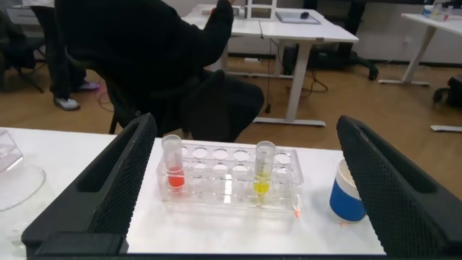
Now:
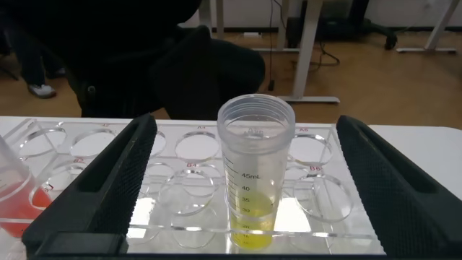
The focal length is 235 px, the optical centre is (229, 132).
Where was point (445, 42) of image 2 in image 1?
[419, 76]
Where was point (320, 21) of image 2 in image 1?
[312, 52]
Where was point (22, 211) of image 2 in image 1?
[178, 177]
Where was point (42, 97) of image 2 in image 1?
[67, 109]
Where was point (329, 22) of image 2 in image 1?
[320, 53]
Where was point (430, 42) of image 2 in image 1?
[406, 76]
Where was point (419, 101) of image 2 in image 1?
[392, 127]
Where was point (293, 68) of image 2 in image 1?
[287, 94]
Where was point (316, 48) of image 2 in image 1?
[308, 76]
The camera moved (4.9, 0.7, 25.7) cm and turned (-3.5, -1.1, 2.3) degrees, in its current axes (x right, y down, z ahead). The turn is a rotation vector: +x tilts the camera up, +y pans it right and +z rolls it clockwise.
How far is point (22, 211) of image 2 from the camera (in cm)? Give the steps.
Same point in image 1: (178, 177)
Lens distortion: small
Without the rotation = (178, 177) rotated by (3.5, 1.1, -2.3) degrees = (185, 164)
Parallax in x = 185 - 22 = 163 px
Pixels from centre = 185 - 229 = -44 px
Depth = (focal length × move right - pixels from centre × move ahead) / parallax = (235 × 4.9 - (-44) × 25.7) / 163 = (1151.5 - (-1130.8)) / 163 = 2282.3 / 163 = 14.0 cm
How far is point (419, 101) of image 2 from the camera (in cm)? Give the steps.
Same point in image 1: (392, 127)
Lens distortion: small
Without the rotation = (392, 127) rotated by (3.5, 1.1, -2.3) degrees = (399, 106)
Parallax in x = 399 - 419 = -20 px
Pixels from centre = 399 - 229 = 170 px
Depth = (focal length × move right - pixels from centre × move ahead) / parallax = (235 × 4.9 - 170 × 25.7) / (-20) = (1151.5 - 4369) / (-20) = -3217.5 / (-20) = 160.9 cm
